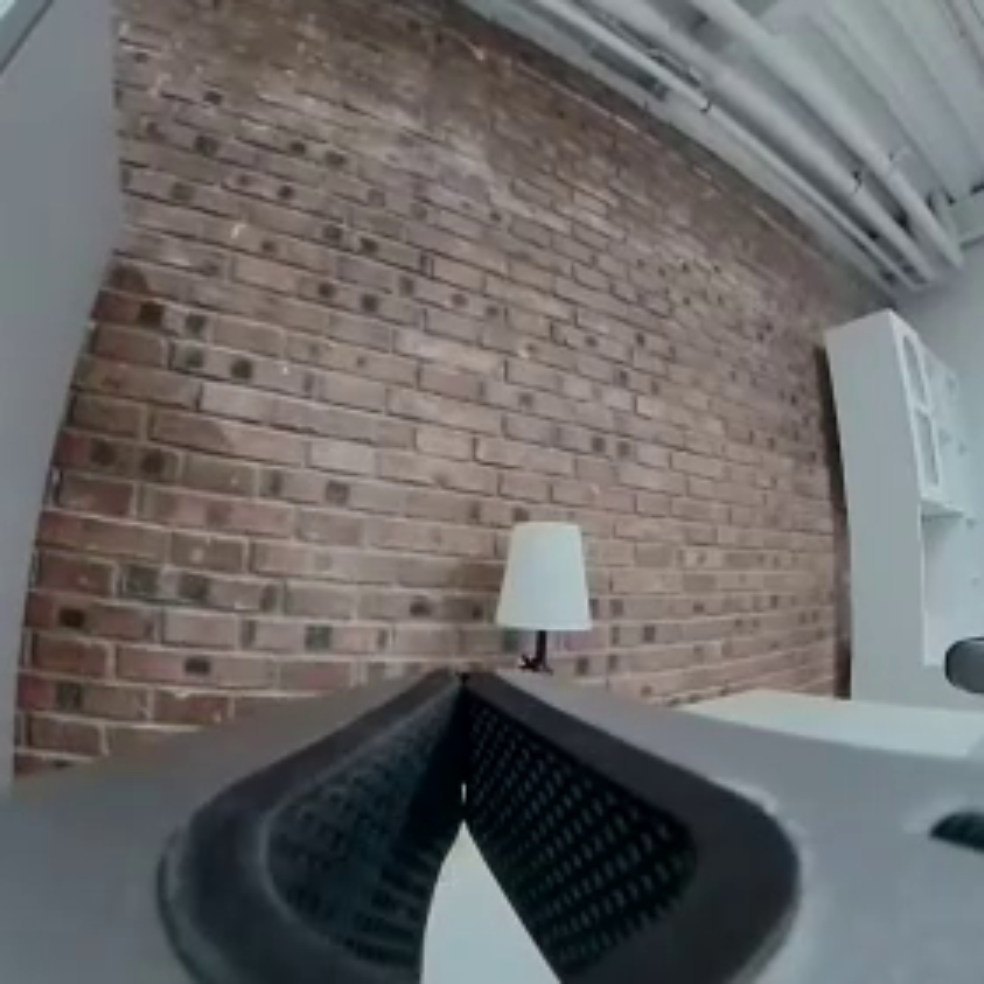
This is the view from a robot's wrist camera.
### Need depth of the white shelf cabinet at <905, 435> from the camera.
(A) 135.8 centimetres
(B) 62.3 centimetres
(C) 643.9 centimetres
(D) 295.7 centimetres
(A)

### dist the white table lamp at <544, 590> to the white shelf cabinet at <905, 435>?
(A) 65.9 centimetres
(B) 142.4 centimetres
(B)

